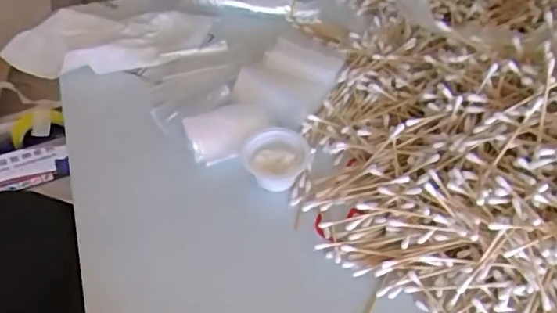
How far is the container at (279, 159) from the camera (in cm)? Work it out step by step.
Edges: (240, 156), (311, 156)
Physical size ≈ 5.8 cm
Apparent size = 311 − 240 = 71 px
Focal length ≈ 550 px
Distance from the camera = focal length × physical size ÷ apparent size = 550 × 5.8 ÷ 71 = 44.9 cm
